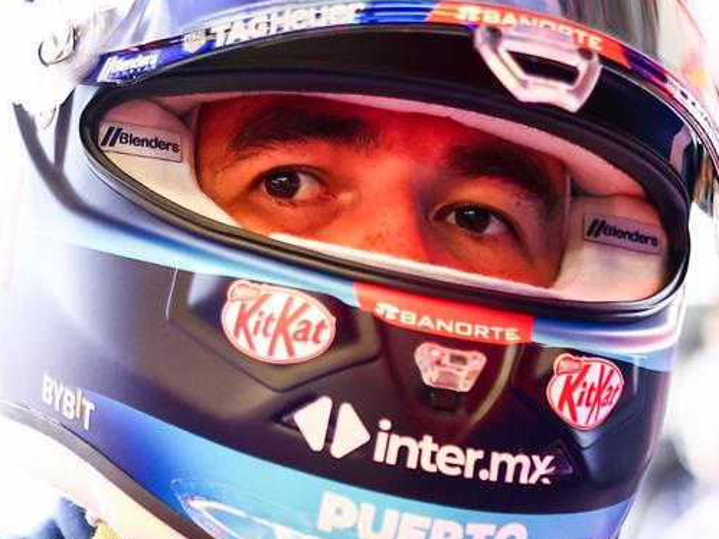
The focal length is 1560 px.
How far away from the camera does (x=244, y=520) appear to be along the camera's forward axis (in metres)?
0.94

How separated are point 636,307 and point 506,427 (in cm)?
15

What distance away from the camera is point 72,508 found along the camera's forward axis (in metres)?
1.08

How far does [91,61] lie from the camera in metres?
1.03

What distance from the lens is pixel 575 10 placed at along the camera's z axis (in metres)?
1.02

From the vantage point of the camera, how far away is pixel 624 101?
3.75 ft

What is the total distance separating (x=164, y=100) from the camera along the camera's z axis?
1096mm

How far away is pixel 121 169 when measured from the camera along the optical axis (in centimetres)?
104

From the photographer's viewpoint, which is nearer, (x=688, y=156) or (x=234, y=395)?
(x=234, y=395)

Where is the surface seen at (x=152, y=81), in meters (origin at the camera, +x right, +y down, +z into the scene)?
(-0.14, -0.12, 1.04)

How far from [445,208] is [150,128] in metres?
0.21

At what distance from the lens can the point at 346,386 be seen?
3.10 ft

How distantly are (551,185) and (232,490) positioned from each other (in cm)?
36

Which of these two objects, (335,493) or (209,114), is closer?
(335,493)

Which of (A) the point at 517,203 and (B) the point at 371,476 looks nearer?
(B) the point at 371,476

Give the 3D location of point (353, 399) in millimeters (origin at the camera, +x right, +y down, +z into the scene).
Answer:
(-4, 80, 947)

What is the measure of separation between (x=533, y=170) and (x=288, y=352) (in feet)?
0.90

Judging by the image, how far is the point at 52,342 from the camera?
40.3 inches

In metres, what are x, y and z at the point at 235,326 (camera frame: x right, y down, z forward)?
(-0.08, 0.03, 0.95)

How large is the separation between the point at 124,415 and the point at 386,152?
0.25 m

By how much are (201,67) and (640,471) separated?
1.35 feet
